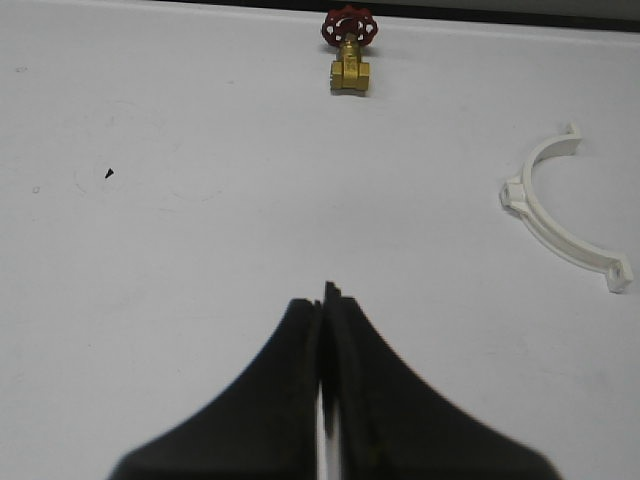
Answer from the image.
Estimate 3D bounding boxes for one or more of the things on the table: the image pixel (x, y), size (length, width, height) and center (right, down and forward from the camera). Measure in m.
- white plastic bracket: [517, 194], [0.143, 0.074, 0.019], [0.178, -0.029, 0.380] m

